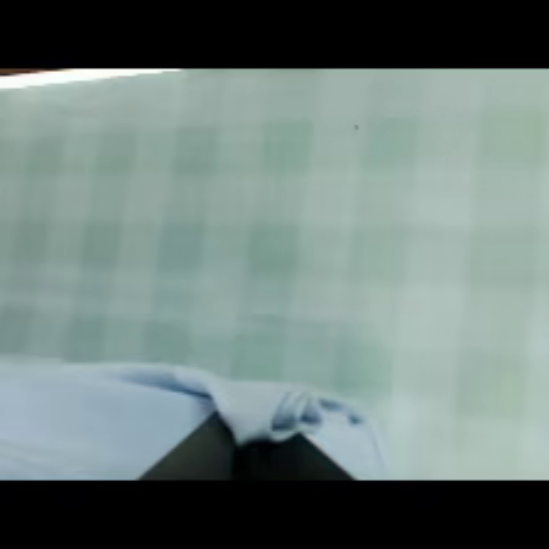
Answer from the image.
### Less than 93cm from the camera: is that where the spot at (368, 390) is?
yes

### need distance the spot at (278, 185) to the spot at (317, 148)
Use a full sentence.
Between the spot at (278, 185) and the spot at (317, 148), the distance is 4.1cm.

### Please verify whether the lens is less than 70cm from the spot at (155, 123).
yes

